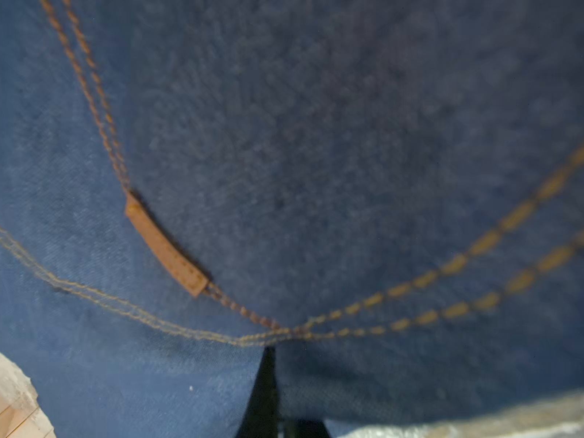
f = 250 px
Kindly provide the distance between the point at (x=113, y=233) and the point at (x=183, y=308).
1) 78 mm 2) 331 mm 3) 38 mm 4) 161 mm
3
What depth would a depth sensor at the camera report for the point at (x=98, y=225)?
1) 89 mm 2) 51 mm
1
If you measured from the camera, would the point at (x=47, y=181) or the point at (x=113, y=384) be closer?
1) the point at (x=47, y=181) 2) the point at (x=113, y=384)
1
